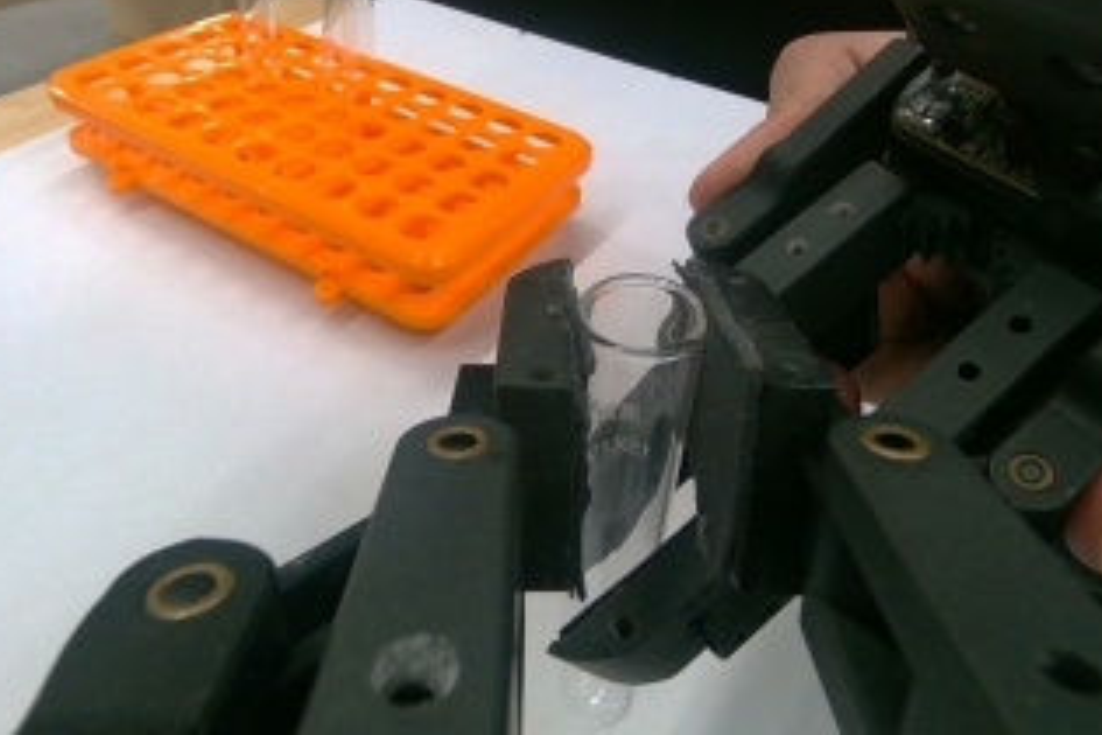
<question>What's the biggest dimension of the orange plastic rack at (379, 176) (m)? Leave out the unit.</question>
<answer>0.248</answer>
